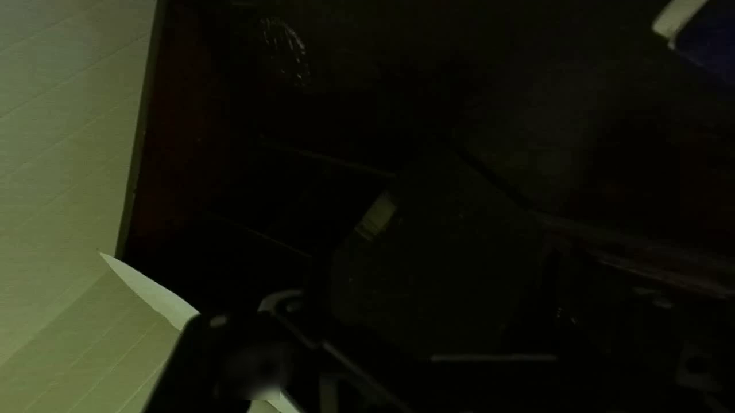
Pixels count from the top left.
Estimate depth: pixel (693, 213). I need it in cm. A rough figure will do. 32cm.
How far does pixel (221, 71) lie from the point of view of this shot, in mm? 549mm.
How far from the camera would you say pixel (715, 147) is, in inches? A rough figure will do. 11in.
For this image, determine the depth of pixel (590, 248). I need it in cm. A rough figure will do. 40cm.
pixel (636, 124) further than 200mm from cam Yes.
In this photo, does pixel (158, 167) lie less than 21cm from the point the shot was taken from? No.
